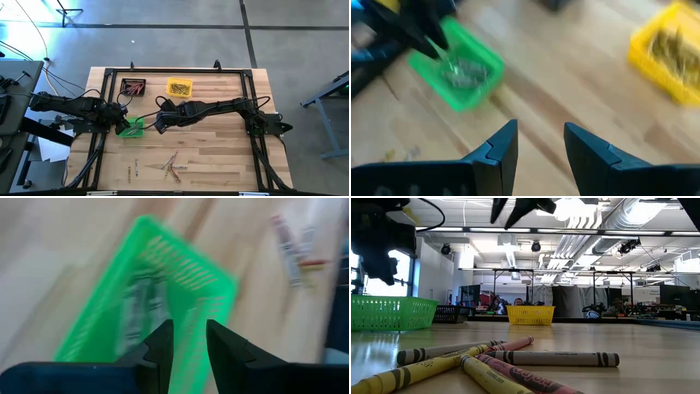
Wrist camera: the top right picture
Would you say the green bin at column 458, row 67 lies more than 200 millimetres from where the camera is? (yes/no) yes
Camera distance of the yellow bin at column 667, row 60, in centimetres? Somewhere near 30.7 centimetres.
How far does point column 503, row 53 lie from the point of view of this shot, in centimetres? About 36.6 centimetres.
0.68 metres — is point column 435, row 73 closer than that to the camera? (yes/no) yes
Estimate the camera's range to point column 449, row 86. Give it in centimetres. 35.6 centimetres, roughly.
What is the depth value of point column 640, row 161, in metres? It's roughly 0.063 metres from the lens.
